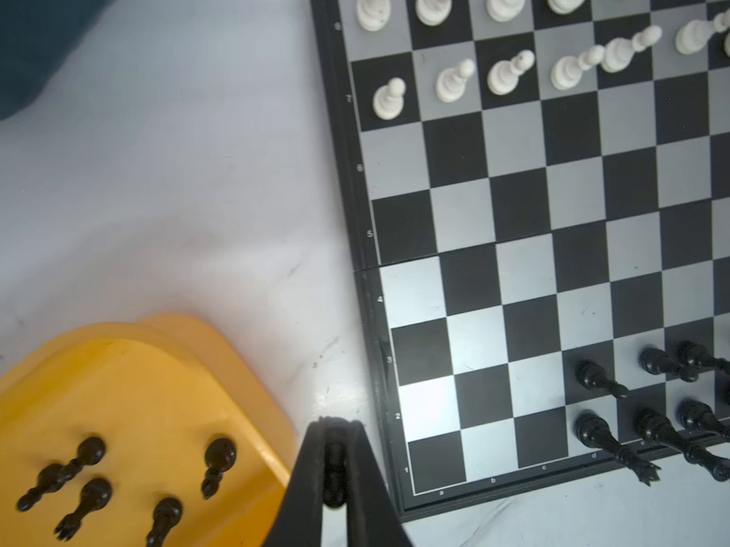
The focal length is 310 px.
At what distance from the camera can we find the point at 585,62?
0.169 m

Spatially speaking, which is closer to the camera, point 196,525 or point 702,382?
point 196,525

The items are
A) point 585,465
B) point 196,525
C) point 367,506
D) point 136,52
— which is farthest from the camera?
point 585,465

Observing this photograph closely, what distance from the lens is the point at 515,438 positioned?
0.700ft

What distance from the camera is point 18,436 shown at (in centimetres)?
17.6

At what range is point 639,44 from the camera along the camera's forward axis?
0.174 meters

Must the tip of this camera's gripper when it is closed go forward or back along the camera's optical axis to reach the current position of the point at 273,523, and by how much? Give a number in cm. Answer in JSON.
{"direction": "back", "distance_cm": 3.5}

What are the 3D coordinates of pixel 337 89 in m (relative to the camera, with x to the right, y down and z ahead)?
(-0.016, -0.094, 0.165)

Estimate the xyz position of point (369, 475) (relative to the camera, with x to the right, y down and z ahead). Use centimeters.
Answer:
(0.1, 4.4, 7.3)

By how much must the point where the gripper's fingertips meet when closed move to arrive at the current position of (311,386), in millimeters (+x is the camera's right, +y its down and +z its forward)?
(-27, 22, 111)

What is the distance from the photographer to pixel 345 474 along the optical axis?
8.0 centimetres

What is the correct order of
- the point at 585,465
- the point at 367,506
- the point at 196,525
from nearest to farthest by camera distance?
the point at 367,506
the point at 196,525
the point at 585,465

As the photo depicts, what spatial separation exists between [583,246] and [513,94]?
97mm

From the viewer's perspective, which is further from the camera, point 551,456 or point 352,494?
point 551,456

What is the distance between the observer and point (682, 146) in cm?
20.6

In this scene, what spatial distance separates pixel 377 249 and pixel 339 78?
9.0 centimetres

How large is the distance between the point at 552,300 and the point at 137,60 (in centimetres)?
28.4

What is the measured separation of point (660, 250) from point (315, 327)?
0.225 meters

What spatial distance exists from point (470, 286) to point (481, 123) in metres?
0.089

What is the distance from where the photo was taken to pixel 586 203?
0.200 meters

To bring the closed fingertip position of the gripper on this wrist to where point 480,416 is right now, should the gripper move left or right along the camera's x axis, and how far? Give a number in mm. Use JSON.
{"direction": "right", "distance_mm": 82}

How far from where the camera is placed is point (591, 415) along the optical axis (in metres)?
0.219

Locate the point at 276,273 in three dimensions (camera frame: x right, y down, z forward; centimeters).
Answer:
(-5.7, 0.0, 19.3)

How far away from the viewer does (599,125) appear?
7.68 inches

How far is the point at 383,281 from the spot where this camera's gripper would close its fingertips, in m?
0.102

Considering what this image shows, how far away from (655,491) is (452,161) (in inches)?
11.50

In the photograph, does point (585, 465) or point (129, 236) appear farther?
point (585, 465)
